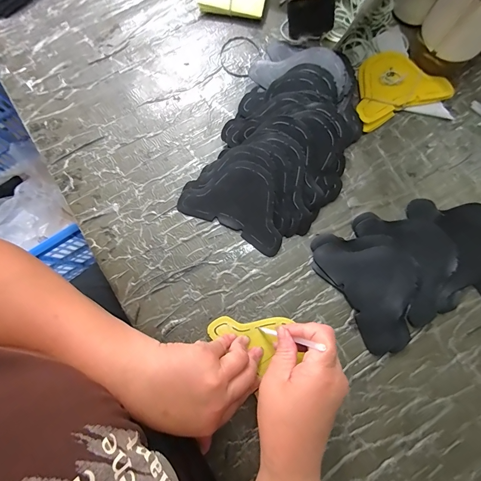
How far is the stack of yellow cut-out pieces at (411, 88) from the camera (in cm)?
40.1
